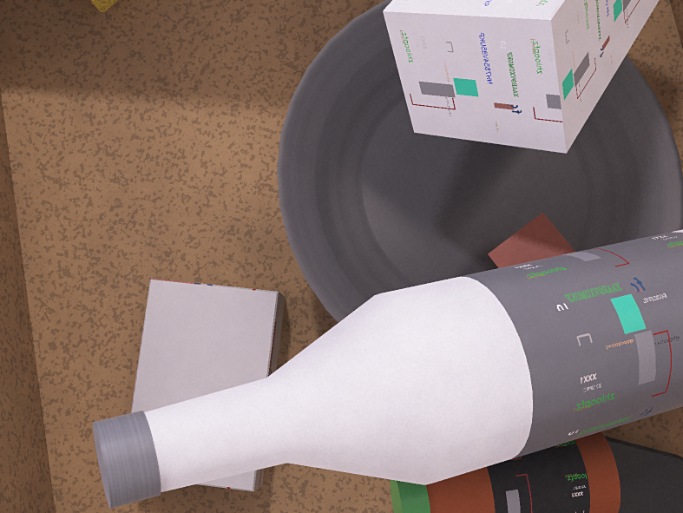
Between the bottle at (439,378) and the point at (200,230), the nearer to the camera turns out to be the bottle at (439,378).
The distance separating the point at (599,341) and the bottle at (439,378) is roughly 6.9 cm.
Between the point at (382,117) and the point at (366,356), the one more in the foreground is the point at (366,356).
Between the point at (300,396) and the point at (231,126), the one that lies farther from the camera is the point at (231,126).
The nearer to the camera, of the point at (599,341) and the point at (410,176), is the point at (599,341).
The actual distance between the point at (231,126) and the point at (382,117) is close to 9.5 cm.
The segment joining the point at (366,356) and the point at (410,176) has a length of 16.3 cm.
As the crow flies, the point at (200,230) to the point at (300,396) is 20.3 cm.
